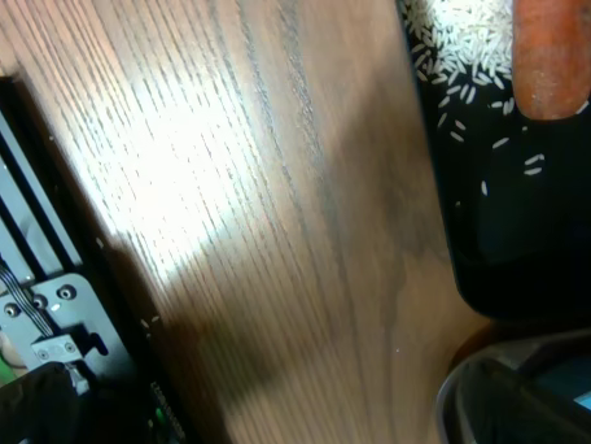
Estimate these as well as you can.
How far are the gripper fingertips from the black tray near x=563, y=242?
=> approximately 18.8 cm
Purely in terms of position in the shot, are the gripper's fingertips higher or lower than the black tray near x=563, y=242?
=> lower
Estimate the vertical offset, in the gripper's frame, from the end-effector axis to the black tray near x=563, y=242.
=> 2.2 cm down
